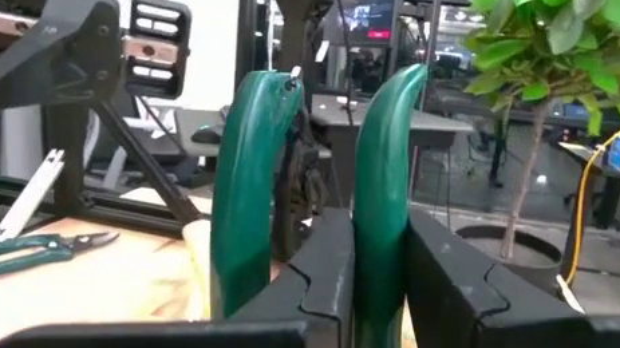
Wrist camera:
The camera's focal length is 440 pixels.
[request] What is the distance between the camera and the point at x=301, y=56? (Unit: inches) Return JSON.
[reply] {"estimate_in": 22.2}
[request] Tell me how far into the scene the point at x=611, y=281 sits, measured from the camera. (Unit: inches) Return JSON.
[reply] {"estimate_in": 102.0}
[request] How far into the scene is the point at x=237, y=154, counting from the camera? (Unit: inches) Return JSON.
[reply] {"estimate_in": 3.9}
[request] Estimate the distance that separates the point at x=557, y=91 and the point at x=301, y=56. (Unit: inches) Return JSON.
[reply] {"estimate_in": 12.1}
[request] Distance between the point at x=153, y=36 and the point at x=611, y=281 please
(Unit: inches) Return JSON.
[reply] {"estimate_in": 124.0}
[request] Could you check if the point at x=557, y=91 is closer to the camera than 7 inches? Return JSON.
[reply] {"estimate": false}
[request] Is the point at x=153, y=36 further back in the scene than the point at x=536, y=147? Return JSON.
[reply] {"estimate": false}
